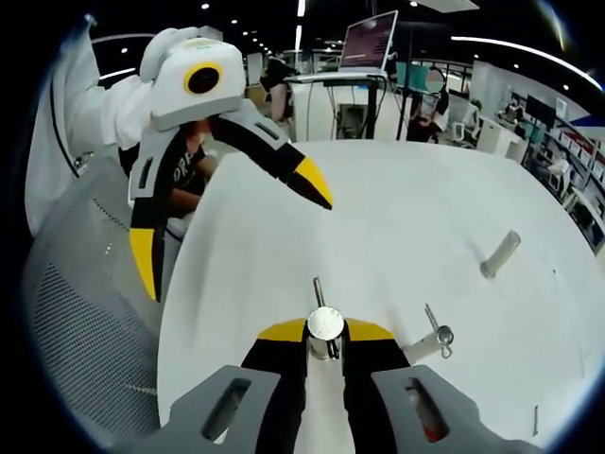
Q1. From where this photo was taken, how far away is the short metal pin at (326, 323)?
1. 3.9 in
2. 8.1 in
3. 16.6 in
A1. 1

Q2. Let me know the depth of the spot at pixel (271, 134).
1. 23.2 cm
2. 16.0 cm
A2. 2

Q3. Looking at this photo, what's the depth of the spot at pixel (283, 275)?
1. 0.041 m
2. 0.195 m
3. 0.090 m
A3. 2

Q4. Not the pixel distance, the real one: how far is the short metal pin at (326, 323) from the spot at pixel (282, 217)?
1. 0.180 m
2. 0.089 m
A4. 1

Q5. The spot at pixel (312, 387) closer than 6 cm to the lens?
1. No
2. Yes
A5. 1

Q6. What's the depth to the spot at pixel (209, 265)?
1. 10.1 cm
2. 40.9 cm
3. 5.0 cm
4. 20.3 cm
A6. 4

